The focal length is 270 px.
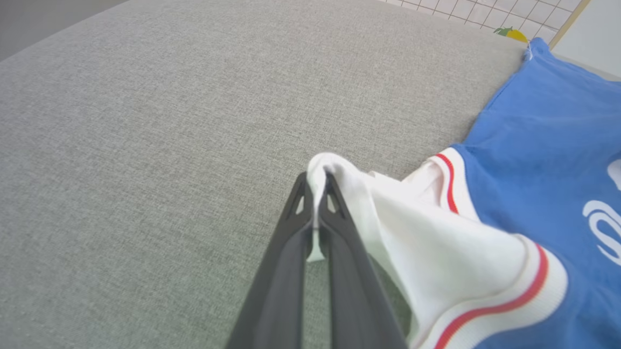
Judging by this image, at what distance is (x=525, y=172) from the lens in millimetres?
170

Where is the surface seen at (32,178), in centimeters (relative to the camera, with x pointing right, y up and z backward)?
(-16.0, -0.3, -14.0)

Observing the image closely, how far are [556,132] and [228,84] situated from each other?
0.800 ft

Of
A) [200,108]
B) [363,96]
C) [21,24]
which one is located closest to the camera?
[200,108]

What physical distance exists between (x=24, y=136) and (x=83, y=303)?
123mm

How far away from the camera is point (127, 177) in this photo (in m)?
0.146

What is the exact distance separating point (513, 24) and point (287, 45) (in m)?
0.847

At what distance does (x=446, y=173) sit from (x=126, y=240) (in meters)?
0.175

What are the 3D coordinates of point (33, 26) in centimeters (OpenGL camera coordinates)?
(-97.2, 51.7, -81.1)

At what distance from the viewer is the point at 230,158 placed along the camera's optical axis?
0.523 ft

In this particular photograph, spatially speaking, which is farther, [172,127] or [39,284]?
[172,127]

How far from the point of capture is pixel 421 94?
21.2cm

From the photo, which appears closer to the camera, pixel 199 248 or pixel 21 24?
pixel 199 248

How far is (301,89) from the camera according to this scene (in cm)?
20.0

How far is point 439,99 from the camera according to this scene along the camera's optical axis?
211 mm

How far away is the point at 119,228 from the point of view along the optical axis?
132 mm

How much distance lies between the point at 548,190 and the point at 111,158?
0.272 metres

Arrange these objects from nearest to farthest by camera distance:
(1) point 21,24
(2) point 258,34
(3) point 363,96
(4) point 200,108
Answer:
(4) point 200,108
(3) point 363,96
(2) point 258,34
(1) point 21,24

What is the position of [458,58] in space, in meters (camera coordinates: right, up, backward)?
(0.149, 0.117, -0.259)

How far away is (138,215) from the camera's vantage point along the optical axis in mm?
136

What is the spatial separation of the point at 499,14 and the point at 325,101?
0.851 metres

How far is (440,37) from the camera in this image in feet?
0.957
